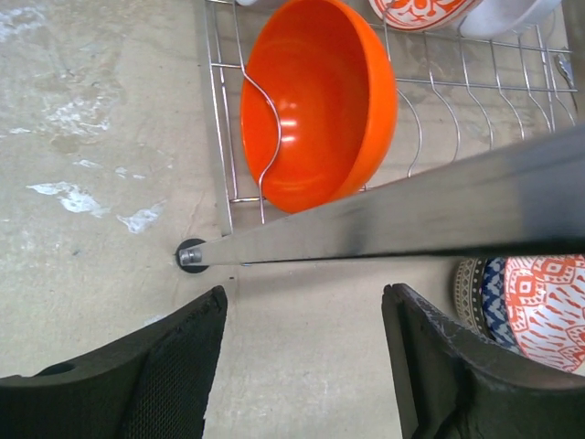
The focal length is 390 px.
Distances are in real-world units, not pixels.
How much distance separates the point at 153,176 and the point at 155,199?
0.050 feet

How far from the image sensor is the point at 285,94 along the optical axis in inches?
9.93

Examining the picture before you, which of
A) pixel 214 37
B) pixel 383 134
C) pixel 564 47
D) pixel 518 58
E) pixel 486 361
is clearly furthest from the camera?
pixel 564 47

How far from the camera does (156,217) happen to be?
26.7 centimetres

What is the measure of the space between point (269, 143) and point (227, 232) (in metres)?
0.07

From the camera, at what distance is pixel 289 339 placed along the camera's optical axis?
0.29 m

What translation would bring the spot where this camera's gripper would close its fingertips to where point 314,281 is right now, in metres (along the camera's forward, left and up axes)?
(0.155, -0.011, -0.021)

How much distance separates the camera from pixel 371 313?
0.32 m

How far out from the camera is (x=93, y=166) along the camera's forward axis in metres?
0.26

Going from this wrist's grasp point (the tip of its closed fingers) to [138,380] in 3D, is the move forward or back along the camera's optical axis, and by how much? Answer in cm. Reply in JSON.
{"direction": "back", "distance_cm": 6.6}

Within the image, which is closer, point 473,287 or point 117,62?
point 117,62

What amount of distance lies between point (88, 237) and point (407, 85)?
0.924 feet

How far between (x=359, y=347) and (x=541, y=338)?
0.444ft

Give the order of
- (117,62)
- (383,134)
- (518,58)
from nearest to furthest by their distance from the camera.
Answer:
(383,134), (117,62), (518,58)

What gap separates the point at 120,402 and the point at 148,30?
0.26 m

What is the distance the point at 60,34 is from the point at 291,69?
0.14 m

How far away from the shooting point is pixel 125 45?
0.27 meters

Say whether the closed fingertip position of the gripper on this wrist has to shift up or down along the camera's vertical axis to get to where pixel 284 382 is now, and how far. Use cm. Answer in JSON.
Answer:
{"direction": "down", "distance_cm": 9.3}

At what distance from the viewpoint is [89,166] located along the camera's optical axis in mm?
256

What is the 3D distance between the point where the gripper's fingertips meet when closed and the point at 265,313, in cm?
14.7

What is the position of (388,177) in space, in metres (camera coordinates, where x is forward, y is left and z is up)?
(0.334, -0.083, 0.036)

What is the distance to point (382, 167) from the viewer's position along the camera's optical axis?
0.33 metres

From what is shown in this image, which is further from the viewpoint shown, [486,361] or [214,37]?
[214,37]

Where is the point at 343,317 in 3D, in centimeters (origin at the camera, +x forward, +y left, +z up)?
(30.8, -4.1, -7.8)

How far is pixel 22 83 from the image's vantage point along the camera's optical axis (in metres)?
0.25

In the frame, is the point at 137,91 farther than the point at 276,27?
Yes

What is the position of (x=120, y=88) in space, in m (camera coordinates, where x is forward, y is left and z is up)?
(0.266, 0.111, 0.085)
